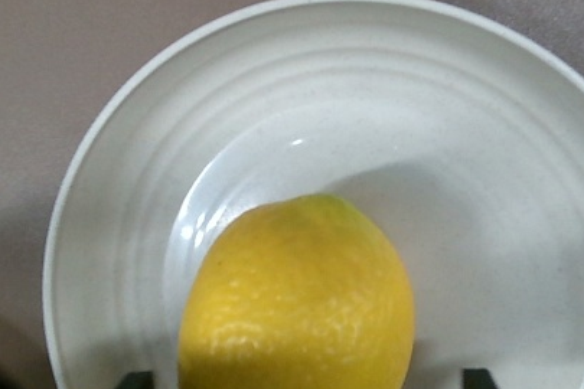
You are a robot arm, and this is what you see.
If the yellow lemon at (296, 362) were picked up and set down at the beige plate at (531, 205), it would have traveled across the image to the right.
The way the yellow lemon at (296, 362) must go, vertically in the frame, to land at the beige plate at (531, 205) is up.
